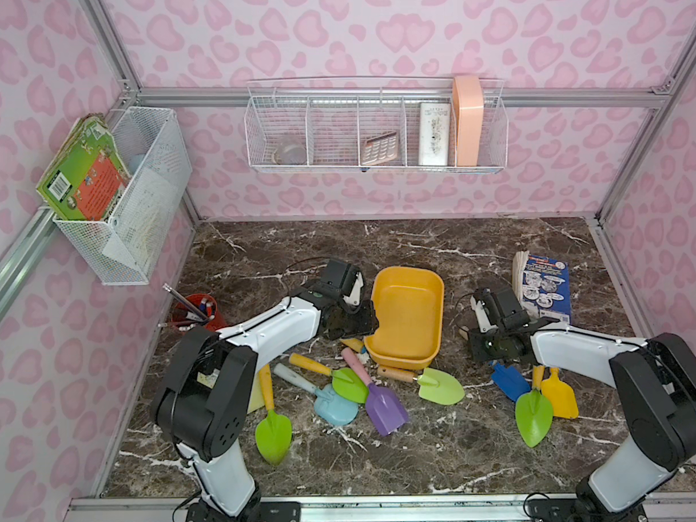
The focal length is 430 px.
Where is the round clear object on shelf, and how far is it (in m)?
(287, 153), 0.948 m
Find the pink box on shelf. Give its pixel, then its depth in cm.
(467, 95), 83.3 cm
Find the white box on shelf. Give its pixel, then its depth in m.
(434, 118), 0.935 m
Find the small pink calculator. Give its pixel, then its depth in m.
(384, 147), 0.963 m
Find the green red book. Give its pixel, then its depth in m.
(86, 178), 0.733 m
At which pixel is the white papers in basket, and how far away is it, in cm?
(147, 199), 87.4 cm
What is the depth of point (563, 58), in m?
0.932
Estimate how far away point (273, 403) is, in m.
0.883
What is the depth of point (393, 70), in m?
0.951
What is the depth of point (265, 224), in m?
1.226
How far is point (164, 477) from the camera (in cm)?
80.9
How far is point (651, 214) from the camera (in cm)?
108.2
